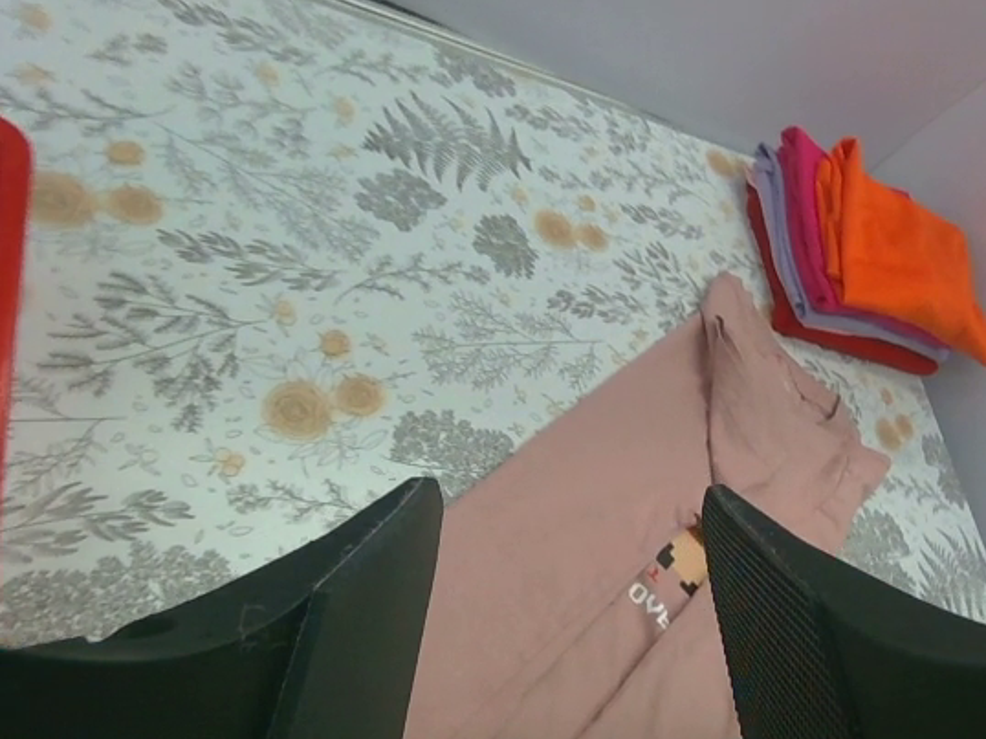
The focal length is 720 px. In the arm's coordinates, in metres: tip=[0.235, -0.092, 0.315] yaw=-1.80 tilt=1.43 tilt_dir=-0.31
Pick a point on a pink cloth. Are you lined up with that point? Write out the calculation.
Pink cloth: pixel (569, 723)
Spot straight below the gripper: (258, 690)
Offset right in the image ≈ 0.186 m
Offset up in the image ≈ -0.002 m
Image right, in the arm's axes = (cos(yaw), sin(yaw)) = (cos(-1.80), sin(-1.80)) = (-0.227, -0.974)
Image up, in the arm's axes = (-sin(yaw), cos(yaw)) = (0.974, -0.227)
Move = offset right × image right + offset up × image up = 0.186 × (-0.227, -0.974) + (-0.002) × (0.974, -0.227) = (-0.044, -0.181) m
Target = tip + move = (0.235, -0.092) + (-0.044, -0.181) = (0.191, -0.273) m
Distance to move = √((-0.044)² + (-0.181)²) = 0.186 m
Lined up (within 0.02 m)? 0.186 ≥ 0.02, so no
